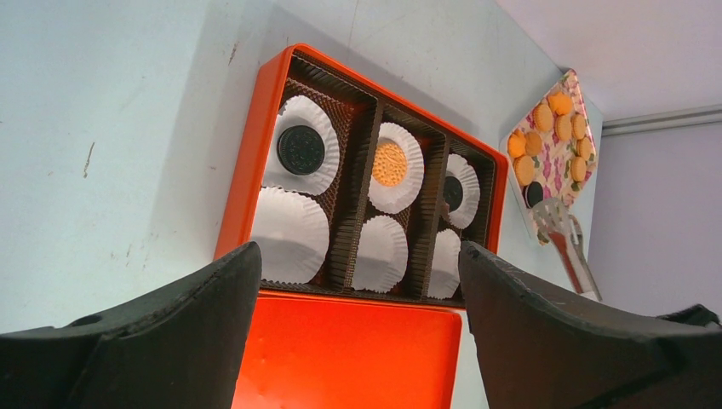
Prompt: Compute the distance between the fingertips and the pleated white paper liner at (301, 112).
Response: 0.226m

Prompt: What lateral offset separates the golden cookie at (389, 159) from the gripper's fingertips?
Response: Right: 0.032m

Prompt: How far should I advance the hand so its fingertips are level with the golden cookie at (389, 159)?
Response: 0.213m

